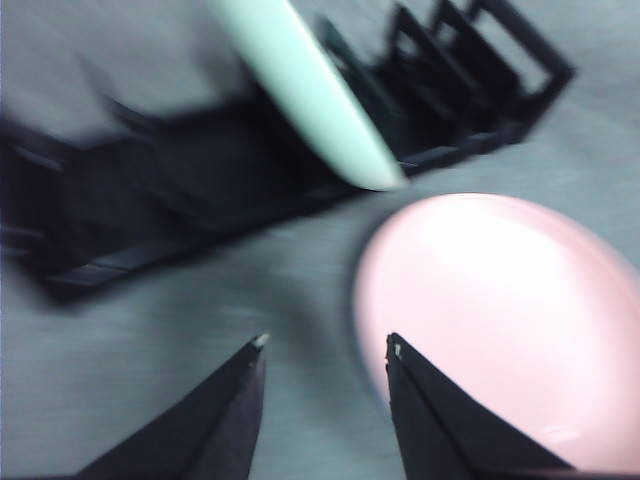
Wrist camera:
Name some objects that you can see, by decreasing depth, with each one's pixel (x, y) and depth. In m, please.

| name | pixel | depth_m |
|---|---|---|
| pink plate | [524, 308] | 0.317 |
| black dish rack | [78, 219] | 0.288 |

